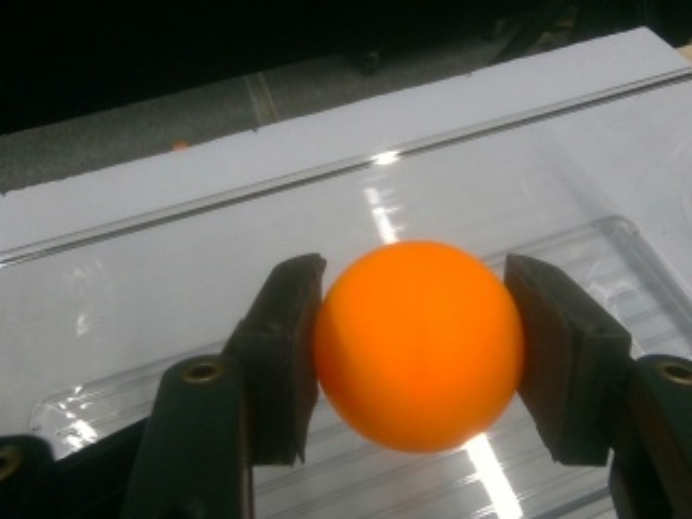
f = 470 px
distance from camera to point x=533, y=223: 20 cm.
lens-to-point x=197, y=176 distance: 24 cm.
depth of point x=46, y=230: 22 cm.
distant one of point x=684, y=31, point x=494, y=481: Point x=684, y=31.
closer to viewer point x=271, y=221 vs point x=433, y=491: Point x=433, y=491.
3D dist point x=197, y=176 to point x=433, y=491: 18 cm.
